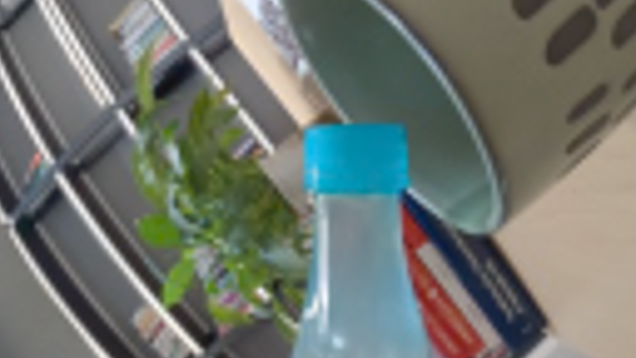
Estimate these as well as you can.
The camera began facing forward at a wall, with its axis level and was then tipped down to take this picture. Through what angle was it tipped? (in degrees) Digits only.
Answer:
4
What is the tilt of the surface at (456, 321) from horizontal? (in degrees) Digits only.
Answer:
80
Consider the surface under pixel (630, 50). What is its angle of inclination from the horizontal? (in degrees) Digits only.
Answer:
87
